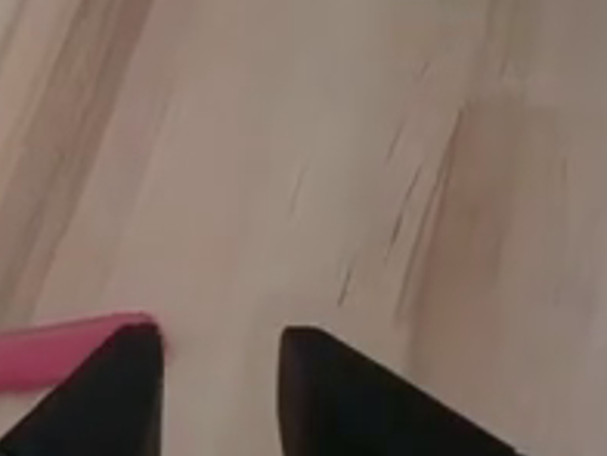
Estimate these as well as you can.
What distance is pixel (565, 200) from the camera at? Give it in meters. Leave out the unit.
0.300
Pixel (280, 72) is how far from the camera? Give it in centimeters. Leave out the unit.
32.9
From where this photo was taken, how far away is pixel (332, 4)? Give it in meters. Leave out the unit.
0.336
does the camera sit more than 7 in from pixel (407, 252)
Yep
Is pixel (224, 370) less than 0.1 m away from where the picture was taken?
Nope
